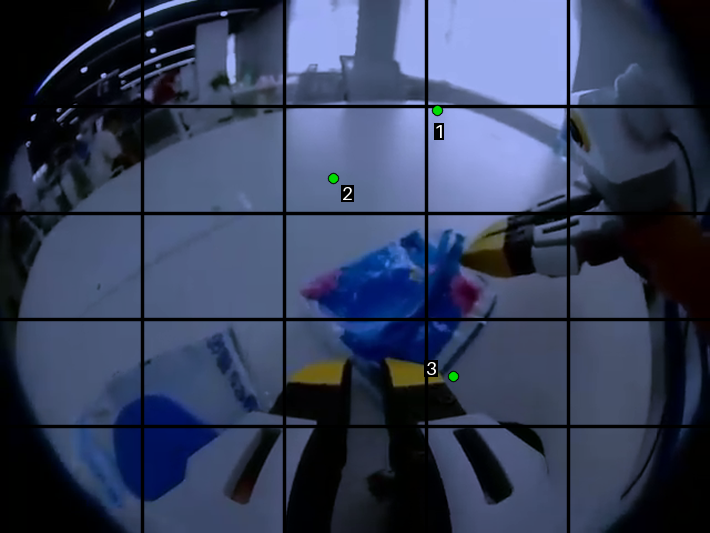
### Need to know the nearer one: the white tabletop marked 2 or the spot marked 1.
The white tabletop marked 2.

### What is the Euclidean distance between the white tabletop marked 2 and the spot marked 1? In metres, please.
~0.993m.

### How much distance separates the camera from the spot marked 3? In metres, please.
~0.139m.

